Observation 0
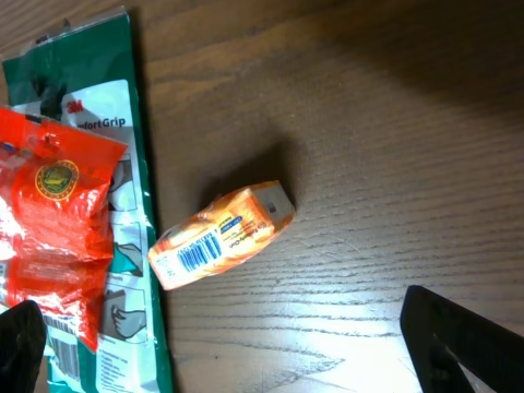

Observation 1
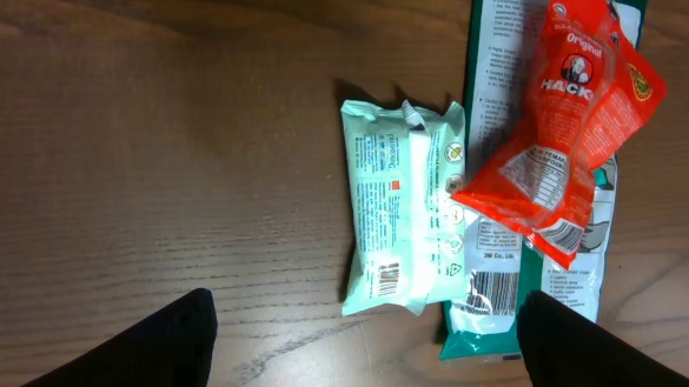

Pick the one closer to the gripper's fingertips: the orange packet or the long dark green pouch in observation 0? The orange packet
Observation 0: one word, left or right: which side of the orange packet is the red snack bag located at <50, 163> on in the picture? Left
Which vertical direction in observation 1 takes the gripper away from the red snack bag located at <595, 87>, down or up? Down
